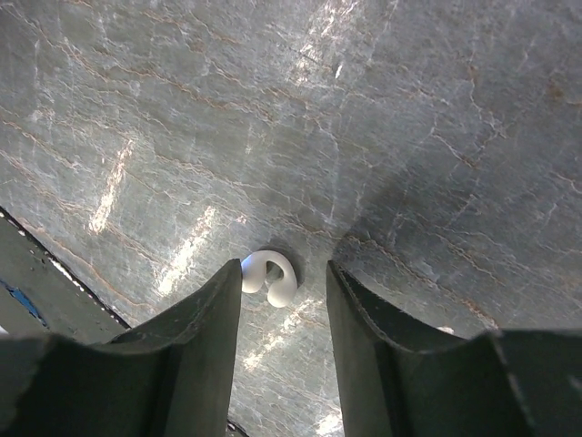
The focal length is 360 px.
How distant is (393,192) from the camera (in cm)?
13.0

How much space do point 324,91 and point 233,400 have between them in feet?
0.607

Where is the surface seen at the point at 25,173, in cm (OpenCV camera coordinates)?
(-15.7, -2.7, 20.9)

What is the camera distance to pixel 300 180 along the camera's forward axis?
142 mm

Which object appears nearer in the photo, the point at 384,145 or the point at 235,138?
the point at 384,145

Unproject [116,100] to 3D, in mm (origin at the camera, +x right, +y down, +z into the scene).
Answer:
(-79, -54, 162)

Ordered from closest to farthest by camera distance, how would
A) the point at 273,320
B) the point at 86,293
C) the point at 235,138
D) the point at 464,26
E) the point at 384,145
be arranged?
the point at 464,26
the point at 384,145
the point at 235,138
the point at 273,320
the point at 86,293

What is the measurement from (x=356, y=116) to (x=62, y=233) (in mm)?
193

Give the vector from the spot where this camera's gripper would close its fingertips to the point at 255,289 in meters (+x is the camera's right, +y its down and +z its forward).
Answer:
(-0.013, 0.011, 0.011)

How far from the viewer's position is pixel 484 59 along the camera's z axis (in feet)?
0.343

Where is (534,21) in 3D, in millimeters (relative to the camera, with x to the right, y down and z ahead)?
(68, -54, 97)

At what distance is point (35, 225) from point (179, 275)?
111 mm

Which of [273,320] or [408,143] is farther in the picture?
[273,320]

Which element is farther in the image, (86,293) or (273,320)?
(86,293)

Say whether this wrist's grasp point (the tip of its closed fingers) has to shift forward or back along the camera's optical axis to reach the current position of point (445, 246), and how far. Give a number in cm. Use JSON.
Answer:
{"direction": "back", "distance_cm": 1.9}

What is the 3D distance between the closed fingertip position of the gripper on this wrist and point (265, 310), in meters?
0.038

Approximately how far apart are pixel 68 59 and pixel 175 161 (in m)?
0.070

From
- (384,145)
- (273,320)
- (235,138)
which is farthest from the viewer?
(273,320)

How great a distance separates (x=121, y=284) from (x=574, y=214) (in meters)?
0.221

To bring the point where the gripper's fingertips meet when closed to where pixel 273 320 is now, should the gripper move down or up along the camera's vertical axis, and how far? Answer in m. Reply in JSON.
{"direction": "down", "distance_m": 0.029}

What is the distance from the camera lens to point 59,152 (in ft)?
0.624

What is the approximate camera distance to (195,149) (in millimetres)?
156

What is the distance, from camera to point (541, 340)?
0.034 meters

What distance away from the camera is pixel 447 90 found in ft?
0.365

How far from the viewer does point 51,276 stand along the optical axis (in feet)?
0.781

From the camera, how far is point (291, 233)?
15.3cm

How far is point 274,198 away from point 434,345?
0.096 m
